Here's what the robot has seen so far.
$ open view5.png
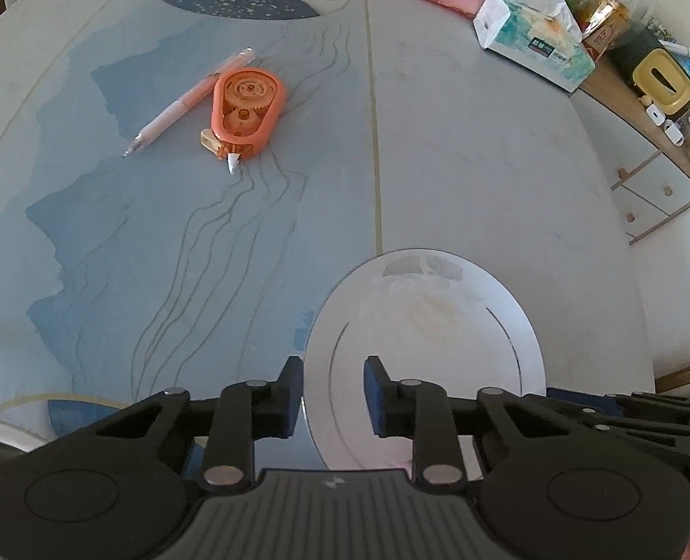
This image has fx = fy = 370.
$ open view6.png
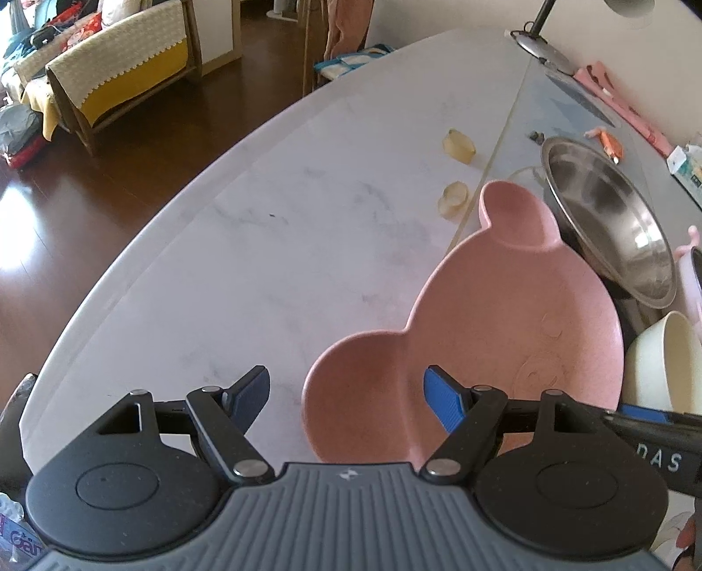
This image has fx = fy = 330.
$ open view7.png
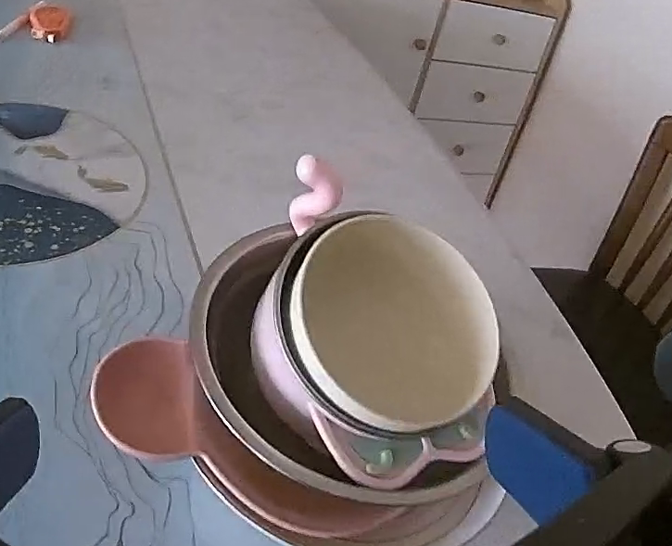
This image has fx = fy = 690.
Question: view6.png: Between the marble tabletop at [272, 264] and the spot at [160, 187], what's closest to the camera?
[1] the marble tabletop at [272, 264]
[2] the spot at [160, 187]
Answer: 1

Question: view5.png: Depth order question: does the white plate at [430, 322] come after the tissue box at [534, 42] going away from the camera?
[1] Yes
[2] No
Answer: 2

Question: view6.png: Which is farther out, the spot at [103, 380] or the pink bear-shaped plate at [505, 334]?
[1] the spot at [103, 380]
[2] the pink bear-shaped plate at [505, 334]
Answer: 2

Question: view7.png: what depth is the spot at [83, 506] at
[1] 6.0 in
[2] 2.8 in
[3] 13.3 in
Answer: 3

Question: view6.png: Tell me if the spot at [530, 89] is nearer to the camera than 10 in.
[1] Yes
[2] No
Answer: 2

